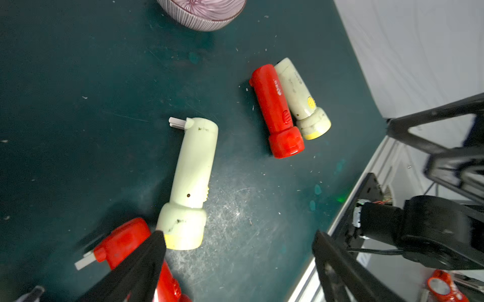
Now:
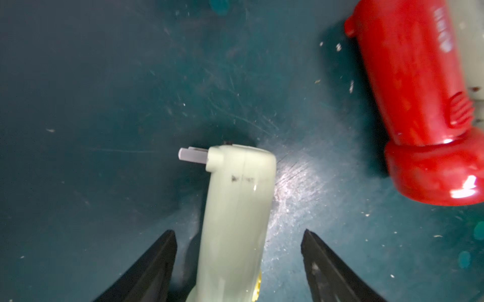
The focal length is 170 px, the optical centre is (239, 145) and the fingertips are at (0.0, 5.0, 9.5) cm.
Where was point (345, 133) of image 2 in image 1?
[252, 129]
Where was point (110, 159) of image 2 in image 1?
[120, 121]
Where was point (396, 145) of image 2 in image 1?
[270, 133]
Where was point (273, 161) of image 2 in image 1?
[217, 127]
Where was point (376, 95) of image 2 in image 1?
[262, 111]
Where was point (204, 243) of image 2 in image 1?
[180, 162]
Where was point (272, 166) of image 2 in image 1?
[217, 129]
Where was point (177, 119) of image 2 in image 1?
[165, 106]
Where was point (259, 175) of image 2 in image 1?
[211, 129]
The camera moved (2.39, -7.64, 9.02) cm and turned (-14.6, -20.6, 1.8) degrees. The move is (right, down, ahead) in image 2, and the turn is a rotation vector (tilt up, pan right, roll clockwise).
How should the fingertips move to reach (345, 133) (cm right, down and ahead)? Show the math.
Match in image 1: (252, 129)
Lens distortion: small
Without the rotation = (252, 129) rotated by (14.6, 20.6, -1.8) degrees = (320, 77)
Disparity in y = 77 − 133 = -56 px
Pixels from centre = 77 − 145 = -68 px
Depth = (focal length × move down − pixels from centre × move ahead) ÷ disparity = (170 × (-7.64) − (-68) × 9.02) ÷ (-56) = (-1298.8 − (-613.36)) ÷ (-56) = -685.44 ÷ (-56) = 12.2 cm
Right of the camera = (x − centre x) × depth ÷ focal length = (345 − 239) × 12.2 ÷ 170 = 7.6 cm
Down from the camera = (y − centre y) × depth ÷ focal length = (133 − 145) × 12.2 ÷ 170 = -0.9 cm
From the fingertips = (right, down, depth) − fingertips = (7.6, -0.9, 12.2) − (0.0, 5.0, 9.5) = (7.6, -5.9, 2.7) cm
Is that point where the fingertips would close? no
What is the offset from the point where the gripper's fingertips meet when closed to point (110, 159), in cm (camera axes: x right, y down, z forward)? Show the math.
Match in image 1: (120, 121)
Lens distortion: small
Without the rotation = (120, 121) rotated by (14.6, 20.6, -1.8) degrees = (190, 84)
Disparity in x = 190 − 110 = 80 px
Pixels from centre = 190 − 239 = -49 px
Depth = (focal length × move right − pixels from centre × move ahead) ÷ disparity = (170 × 2.39 − (-49) × 9.02) ÷ 80 = (406.3 − (-441.98)) ÷ 80 = 848.28 ÷ 80 = 10.6 cm
Right of the camera = (x − centre x) × depth ÷ focal length = (110 − 239) × 10.6 ÷ 170 = -8.0 cm
Down from the camera = (y − centre y) × depth ÷ focal length = (159 − 145) × 10.6 ÷ 170 = 0.9 cm
From the fingertips = (right, down, depth) − fingertips = (-8.0, 0.9, 10.6) − (0.0, 5.0, 9.5) = (-8.0, -4.1, 1.1) cm
Is that point where the fingertips would close? no
